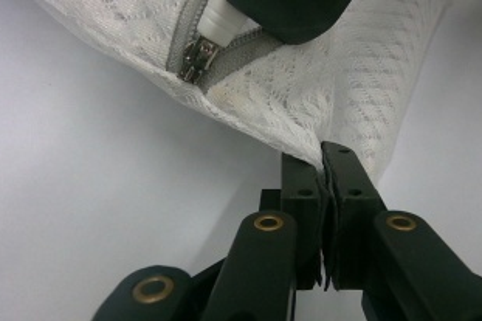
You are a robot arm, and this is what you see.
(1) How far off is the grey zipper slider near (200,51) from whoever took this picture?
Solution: Somewhere near 85 millimetres.
